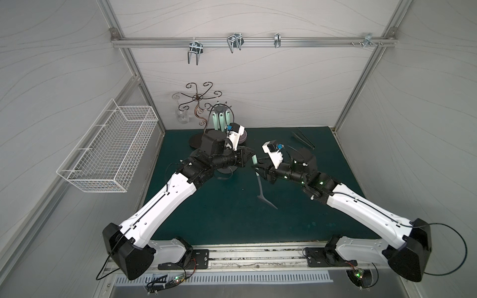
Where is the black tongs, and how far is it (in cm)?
(308, 143), 115.9 cm
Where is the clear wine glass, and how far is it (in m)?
(181, 115), 1.007 m
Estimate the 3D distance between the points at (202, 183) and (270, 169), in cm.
22.9
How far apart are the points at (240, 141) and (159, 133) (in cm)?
58.8
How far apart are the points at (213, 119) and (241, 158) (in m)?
0.247
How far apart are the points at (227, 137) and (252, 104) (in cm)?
64.0
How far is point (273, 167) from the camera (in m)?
0.620
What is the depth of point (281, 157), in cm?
61.4
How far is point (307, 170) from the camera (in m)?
0.544
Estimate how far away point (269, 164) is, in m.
0.628
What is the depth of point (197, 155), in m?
0.540
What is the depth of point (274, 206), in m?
0.800
